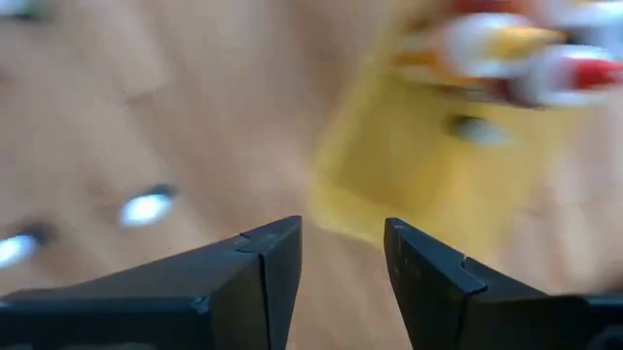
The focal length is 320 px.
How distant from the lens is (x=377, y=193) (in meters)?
0.263

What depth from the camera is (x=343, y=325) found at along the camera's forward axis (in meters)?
0.302

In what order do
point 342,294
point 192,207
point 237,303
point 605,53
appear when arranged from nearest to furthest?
point 237,303 < point 605,53 < point 192,207 < point 342,294

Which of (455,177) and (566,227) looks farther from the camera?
(566,227)

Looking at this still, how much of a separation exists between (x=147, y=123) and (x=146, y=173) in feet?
0.126

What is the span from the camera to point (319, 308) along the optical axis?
0.963 ft

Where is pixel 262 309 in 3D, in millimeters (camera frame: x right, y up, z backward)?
(-11, -26, -60)

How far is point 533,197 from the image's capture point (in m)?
0.280

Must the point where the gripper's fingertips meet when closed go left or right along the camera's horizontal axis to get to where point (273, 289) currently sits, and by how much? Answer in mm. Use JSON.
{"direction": "left", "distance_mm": 20}

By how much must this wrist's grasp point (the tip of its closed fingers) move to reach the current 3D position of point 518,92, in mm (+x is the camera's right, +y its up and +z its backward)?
(94, 62, -53)

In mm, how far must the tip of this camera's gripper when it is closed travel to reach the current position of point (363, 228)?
167

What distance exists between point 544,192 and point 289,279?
287 mm

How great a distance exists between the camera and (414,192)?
0.266 meters

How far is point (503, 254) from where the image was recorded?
29.5 centimetres

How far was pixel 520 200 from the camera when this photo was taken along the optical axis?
11.00 inches

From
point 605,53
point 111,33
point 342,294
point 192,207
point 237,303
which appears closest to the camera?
point 237,303

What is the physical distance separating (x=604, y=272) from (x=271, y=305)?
0.395 m

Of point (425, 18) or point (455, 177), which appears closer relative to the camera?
point (425, 18)

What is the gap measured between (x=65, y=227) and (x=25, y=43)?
13.5cm

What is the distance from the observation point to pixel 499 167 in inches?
10.51

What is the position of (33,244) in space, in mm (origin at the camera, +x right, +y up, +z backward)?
(-225, -54, -247)

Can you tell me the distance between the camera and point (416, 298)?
0.080m

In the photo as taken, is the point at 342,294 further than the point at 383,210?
Yes

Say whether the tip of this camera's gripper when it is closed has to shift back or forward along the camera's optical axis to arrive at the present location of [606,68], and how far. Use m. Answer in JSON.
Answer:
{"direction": "forward", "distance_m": 0.025}

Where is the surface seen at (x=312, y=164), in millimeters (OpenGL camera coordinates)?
(-4, 9, -250)

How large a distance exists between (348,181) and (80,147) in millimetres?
203

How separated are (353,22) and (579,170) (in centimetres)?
23.7
